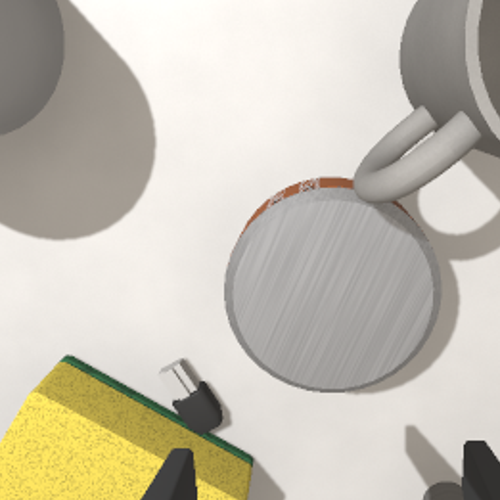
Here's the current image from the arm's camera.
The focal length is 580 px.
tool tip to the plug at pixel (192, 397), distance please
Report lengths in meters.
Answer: about 0.158 meters
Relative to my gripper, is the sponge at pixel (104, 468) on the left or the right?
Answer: left
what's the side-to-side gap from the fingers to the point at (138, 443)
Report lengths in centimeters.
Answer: 7.7 centimeters to the left
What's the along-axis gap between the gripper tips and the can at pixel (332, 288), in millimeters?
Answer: about 111 millimeters
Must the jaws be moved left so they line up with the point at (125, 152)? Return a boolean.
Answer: true
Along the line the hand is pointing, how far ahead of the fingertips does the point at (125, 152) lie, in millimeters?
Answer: about 145 millimeters
